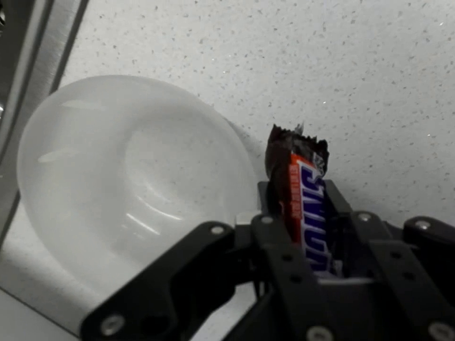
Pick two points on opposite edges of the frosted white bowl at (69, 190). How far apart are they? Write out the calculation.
True size ≈ 19.8 cm
Opposite edges: (30, 225), (217, 113)
Size in the image = sqrt((217 - 30)^2 + (225 - 113)^2) = 218 px
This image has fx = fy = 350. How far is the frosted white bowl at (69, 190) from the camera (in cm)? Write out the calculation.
Depth = focal length * true size / size in the image = 350 * 19.8 / 218 = 31.8 cm
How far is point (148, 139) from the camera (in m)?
0.333
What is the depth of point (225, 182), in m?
0.335
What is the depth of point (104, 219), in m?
0.351
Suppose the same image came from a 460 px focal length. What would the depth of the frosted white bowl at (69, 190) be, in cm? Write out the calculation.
Depth = focal length * true size / size in the image = 460 * 19.8 / 218 = 41.8 cm
